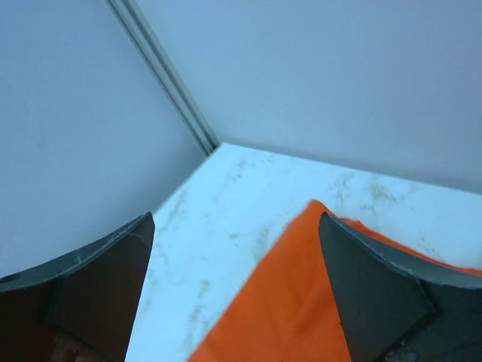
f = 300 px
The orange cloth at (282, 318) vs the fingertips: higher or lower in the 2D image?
lower
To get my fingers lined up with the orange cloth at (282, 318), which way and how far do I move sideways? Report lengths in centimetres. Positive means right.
4.4
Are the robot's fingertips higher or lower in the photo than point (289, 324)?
higher
